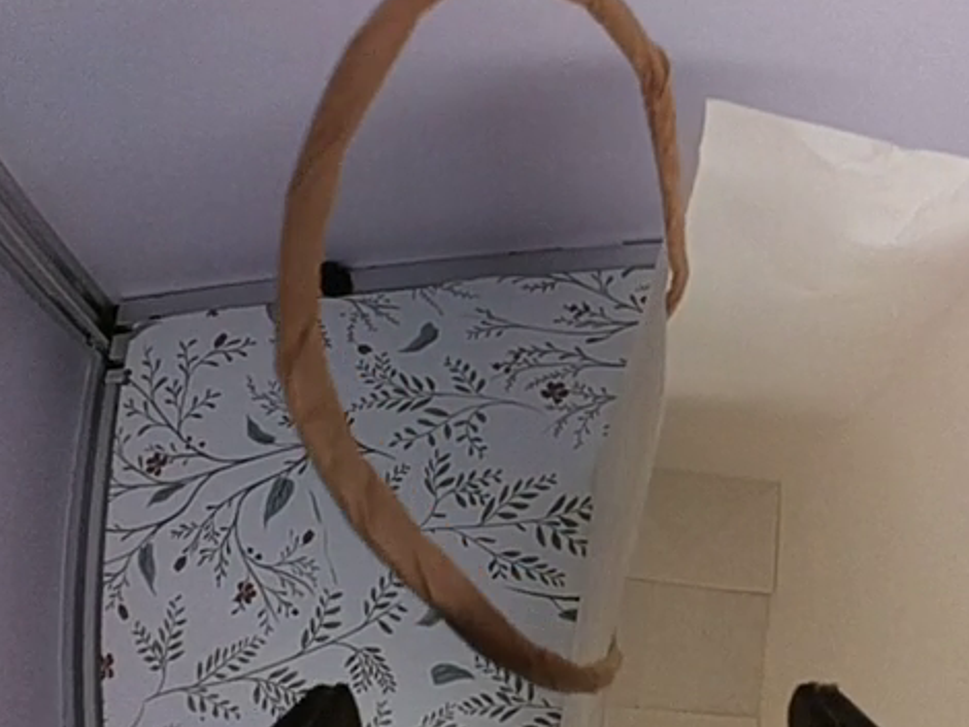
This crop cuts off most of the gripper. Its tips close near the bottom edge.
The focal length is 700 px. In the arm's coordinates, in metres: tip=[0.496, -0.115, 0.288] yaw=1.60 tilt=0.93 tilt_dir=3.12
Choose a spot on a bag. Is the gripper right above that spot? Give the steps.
Bag: at (881, 336)
Spot straight below the gripper: (541, 713)
Gap right in the picture ≈ 0.123 m
Gap up in the picture ≈ 0.128 m
Picture right, in the arm's axes = (cos(yaw), sin(yaw)) = (cos(1.60), sin(1.60)) = (-0.029, 1.000)
Picture up, in the arm's axes = (-sin(yaw), cos(yaw)) = (-1.000, -0.029)
Move = gap right * picture right + gap up * picture up = 0.123 * (-0.029, 1.000) + 0.128 * (-1.000, -0.029) = (-0.132, 0.119) m
Target = tip + move = (0.496, -0.115) + (-0.132, 0.119) = (0.364, 0.004) m
Length of the move = sqrt((-0.132)^2 + 0.119^2) = 0.178 m
Lined up (within 0.02 m)? 0.178 >= 0.02, so no
